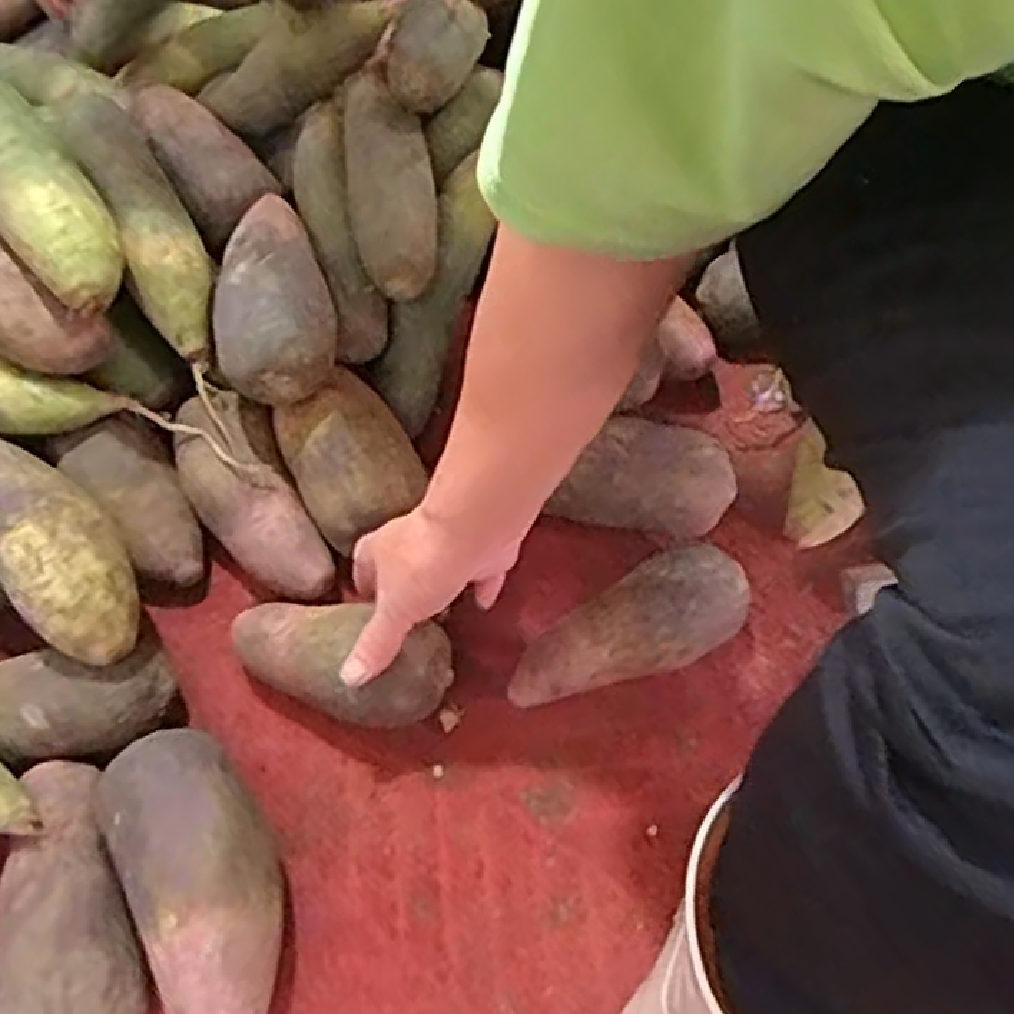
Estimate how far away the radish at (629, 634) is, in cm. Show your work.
Edges: (523, 707), (739, 562)
Actual size: about 15.7 cm
Apparent size = sqrt((739 - 523)^2 + (707 - 562)^2) = 260 px
Focal length: about 950 px
Distance = focal length * actual size / apparent size = 950 * 15.7 / 260 = 57.4 cm
